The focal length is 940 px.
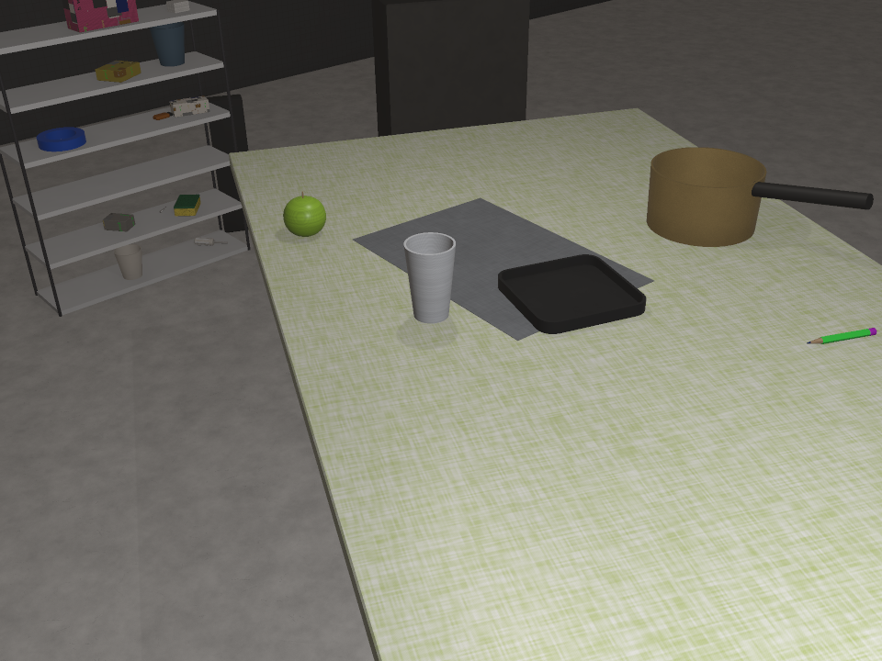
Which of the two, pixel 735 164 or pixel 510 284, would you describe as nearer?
pixel 510 284

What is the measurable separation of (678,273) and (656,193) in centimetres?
15.3

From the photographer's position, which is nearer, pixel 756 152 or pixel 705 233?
pixel 705 233

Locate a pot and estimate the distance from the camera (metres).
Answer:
(721,206), 1.369 metres

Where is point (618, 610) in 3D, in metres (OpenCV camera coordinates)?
(0.152, 0.239, 0.804)

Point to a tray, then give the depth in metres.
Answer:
(571, 294), 1.278 metres

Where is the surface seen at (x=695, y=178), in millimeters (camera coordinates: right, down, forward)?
(410, -245, 1522)

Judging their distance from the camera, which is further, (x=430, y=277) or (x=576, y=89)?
(x=576, y=89)

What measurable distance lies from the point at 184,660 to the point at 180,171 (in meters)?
1.468

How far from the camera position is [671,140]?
1806mm

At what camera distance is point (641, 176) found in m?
1.648

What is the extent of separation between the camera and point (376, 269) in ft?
4.450

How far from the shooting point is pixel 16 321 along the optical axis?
244.8cm

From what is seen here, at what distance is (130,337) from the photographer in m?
2.373

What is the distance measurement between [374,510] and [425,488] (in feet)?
0.193

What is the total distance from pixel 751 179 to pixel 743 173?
1.9cm

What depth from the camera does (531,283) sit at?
4.286 ft

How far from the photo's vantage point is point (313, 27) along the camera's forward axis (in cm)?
434.8

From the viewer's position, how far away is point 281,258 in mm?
1391
